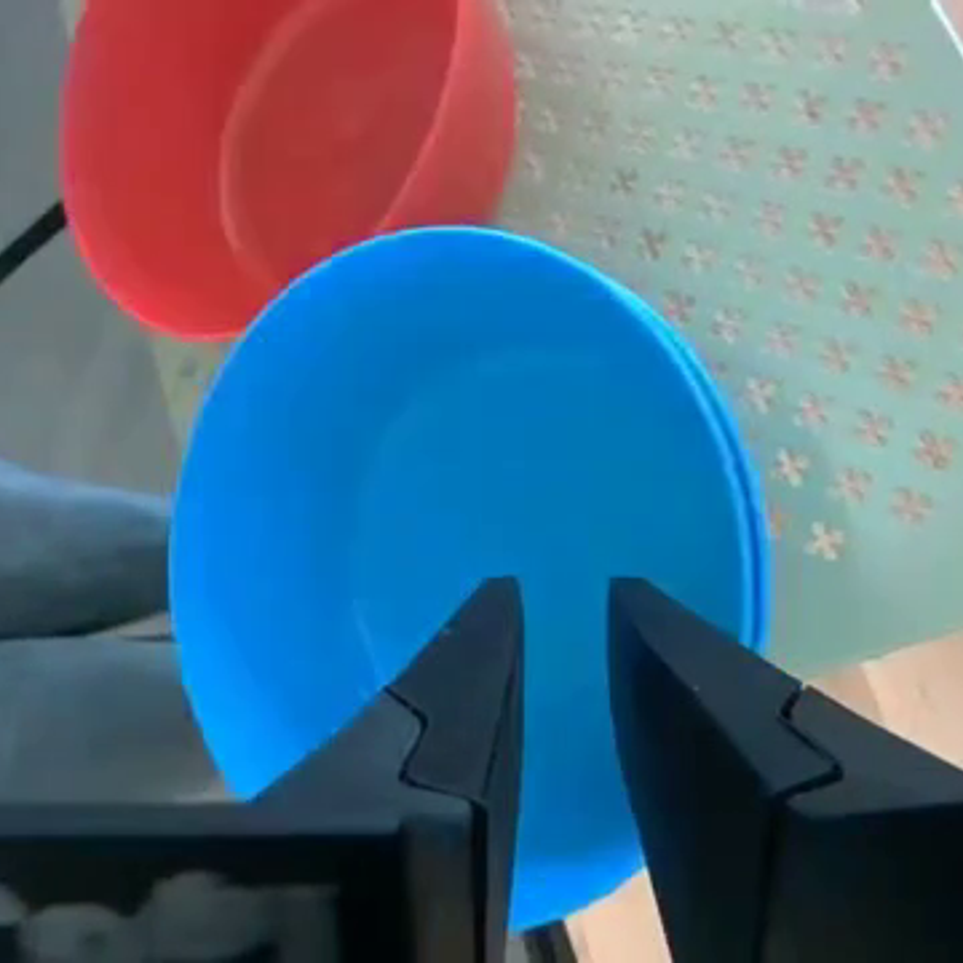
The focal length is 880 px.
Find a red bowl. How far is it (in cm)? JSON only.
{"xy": [292, 129], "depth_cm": 23.6}
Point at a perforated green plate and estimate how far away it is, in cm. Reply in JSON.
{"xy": [774, 161], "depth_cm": 17.7}
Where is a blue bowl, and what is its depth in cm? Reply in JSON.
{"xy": [464, 429], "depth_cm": 17.5}
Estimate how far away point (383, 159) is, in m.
0.223
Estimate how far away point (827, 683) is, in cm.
29.4
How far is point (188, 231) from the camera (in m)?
0.229
